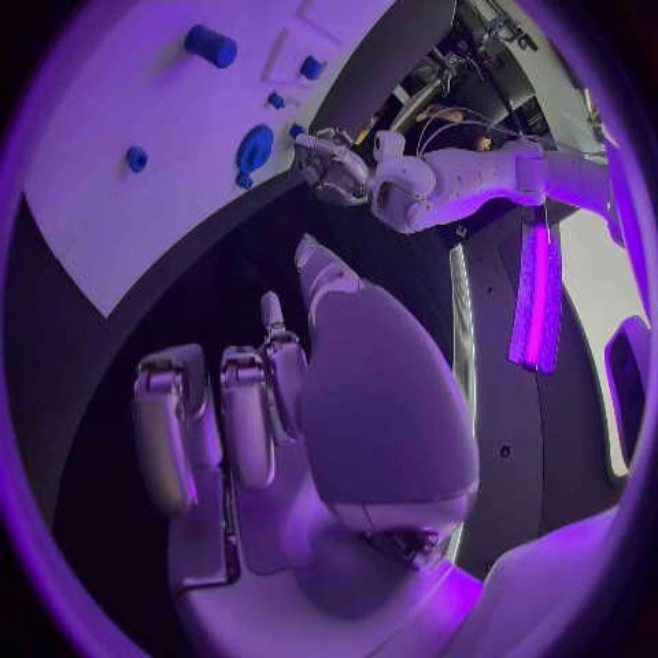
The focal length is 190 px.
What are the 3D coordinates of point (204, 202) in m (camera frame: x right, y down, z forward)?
(-0.158, -0.136, 0.194)

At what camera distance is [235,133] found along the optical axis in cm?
15.2

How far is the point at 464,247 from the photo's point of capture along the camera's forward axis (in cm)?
229.9

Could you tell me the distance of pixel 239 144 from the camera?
172 millimetres

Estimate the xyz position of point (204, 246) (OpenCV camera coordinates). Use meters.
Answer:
(-0.220, -0.123, 0.288)

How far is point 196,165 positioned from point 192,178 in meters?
0.014

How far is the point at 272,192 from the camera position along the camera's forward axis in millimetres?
390

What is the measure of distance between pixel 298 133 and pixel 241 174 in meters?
0.115

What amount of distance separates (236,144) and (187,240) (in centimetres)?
15.0

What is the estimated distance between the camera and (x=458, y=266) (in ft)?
7.174

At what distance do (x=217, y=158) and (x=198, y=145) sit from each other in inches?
1.56

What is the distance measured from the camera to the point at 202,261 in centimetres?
30.0

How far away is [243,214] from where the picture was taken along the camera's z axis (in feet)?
1.136

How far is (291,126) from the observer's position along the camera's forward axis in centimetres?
22.9

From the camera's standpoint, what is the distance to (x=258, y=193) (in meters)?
0.343

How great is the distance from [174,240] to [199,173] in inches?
3.15

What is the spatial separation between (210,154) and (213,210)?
0.090m

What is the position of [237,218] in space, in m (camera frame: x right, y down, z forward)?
(-0.180, -0.186, 0.338)
